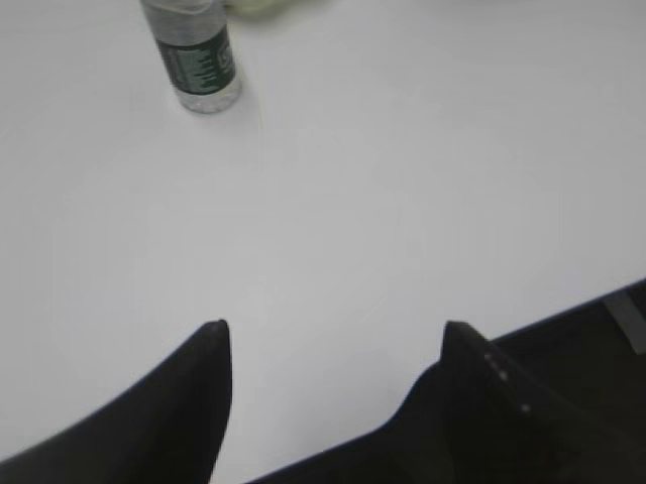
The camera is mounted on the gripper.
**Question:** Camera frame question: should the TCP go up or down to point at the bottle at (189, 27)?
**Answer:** up

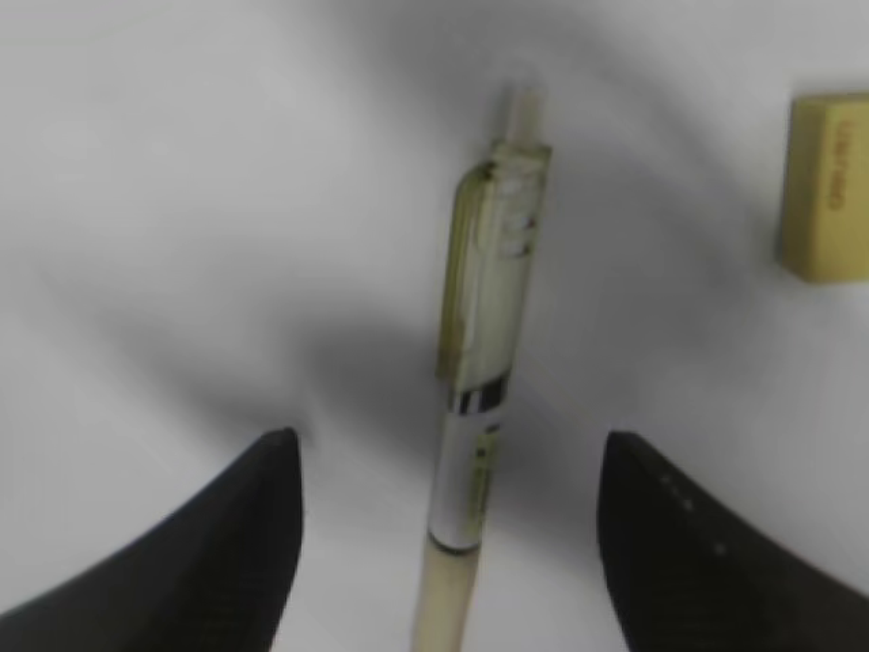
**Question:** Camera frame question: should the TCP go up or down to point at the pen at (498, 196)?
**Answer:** up

